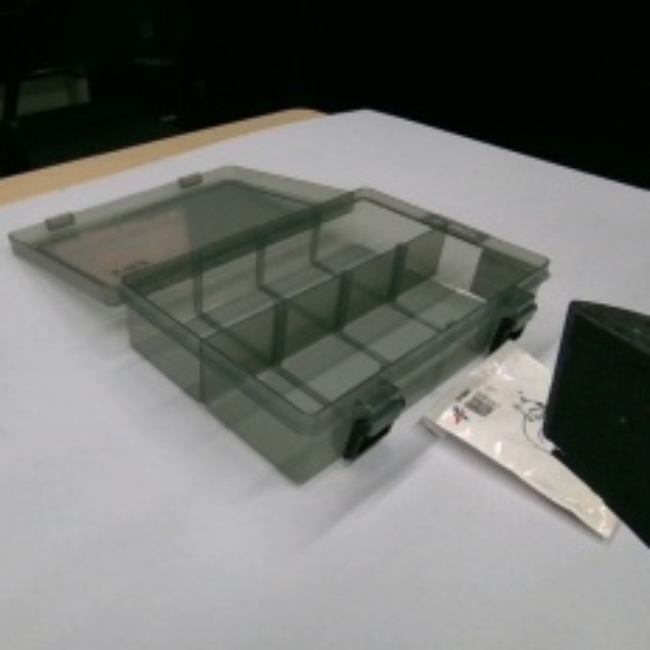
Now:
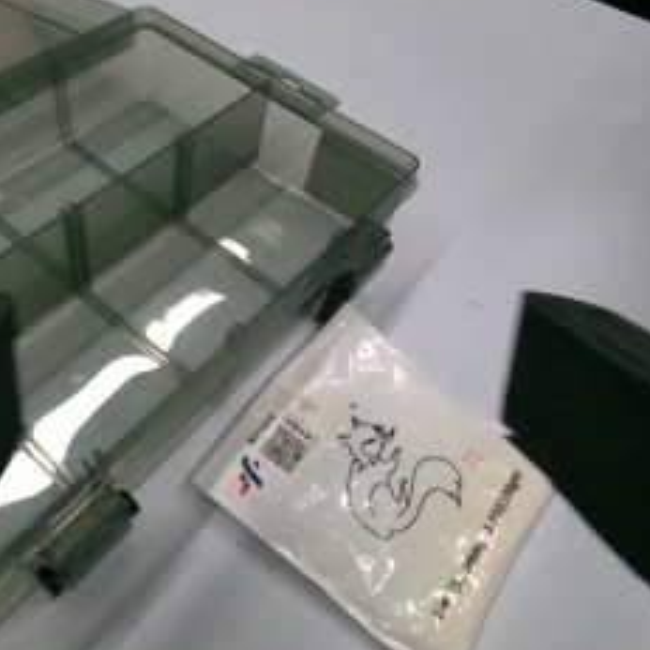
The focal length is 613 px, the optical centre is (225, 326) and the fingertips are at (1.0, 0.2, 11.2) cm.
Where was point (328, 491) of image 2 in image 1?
[511, 428]
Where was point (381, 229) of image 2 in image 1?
[527, 293]
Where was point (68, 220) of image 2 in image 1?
[343, 278]
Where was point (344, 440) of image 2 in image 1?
[517, 407]
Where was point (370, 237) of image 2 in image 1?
[520, 297]
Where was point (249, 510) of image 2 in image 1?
[463, 431]
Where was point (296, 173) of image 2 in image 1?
[464, 280]
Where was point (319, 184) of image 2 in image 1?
[479, 284]
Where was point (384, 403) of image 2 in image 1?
[540, 392]
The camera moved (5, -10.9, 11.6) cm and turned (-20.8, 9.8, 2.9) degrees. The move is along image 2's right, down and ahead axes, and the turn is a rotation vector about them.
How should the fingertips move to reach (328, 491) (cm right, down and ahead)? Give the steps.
Same point in image 1: (511, 428)
Lens distortion: small
With the camera's turn undone = (511, 428) rotated by (20.8, -9.8, -2.9) degrees = (392, 192)
Parallax in y = 192 − 491 = -299 px
Pixels from centre = 192 − 326 = -134 px
Depth = (focal length × move down − pixels from centre × move ahead) ÷ parallax = (613 × (-10.9) − (-134) × 11.6) ÷ (-299) = (-6681.7 − (-1554.4)) ÷ (-299) = -5127.3 ÷ (-299) = 17.1 cm
Right of the camera = (x − centre x) × depth ÷ focal length = (328 − 225) × 17.1 ÷ 613 = 2.9 cm
Down from the camera = (y − centre y) × depth ÷ focal length = (491 − 326) × 17.1 ÷ 613 = 4.6 cm
Offset = (right, down, depth) − fingertips = (2.9, 4.6, 17.1) − (1.0, 0.2, 11.2) = (1.9, 4.4, 5.9) cm
If I closed now, would that point be between the fingertips? no
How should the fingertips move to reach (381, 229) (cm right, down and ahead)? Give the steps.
Same point in image 1: (527, 293)
Lens distortion: small
With the camera's turn undone = (527, 293) rotated by (20.8, -9.8, -2.9) degrees = (418, 51)
Parallax in y = 51 − 229 = -178 px
Pixels from centre = 51 − 326 = -275 px
Depth = (focal length × move down − pixels from centre × move ahead) ÷ parallax = (613 × (-10.9) − (-275) × 11.6) ÷ (-178) = (-6681.7 − (-3190)) ÷ (-178) = -3491.7 ÷ (-178) = 19.6 cm
Right of the camera = (x − centre x) × depth ÷ focal length = (381 − 225) × 19.6 ÷ 613 = 5.0 cm
Down from the camera = (y − centre y) × depth ÷ focal length = (229 − 326) × 19.6 ÷ 613 = -3.1 cm
Offset = (right, down, depth) − fingertips = (5.0, -3.1, 19.6) − (1.0, 0.2, 11.2) = (4.0, -3.3, 8.4) cm
If I closed now, would that point be between the fingertips? no
